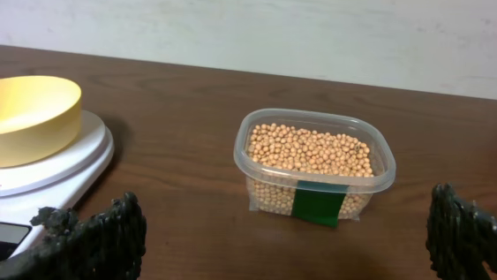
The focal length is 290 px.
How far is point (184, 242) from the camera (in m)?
0.26
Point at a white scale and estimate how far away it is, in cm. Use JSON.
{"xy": [49, 182], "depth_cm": 26.5}
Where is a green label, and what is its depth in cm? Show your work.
Location: (316, 206)
Edge pixels: (295, 196), (341, 206)
Apparent size = sqrt((341 - 295)**2 + (206 - 196)**2) = 47 px
True size ~ 4.5 cm
Depth = focal length * true size / apparent size = 290 * 4.5 / 47 = 27.8 cm
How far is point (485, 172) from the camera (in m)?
0.41
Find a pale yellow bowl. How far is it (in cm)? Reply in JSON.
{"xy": [40, 98], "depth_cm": 32.3}
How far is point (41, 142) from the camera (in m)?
0.26
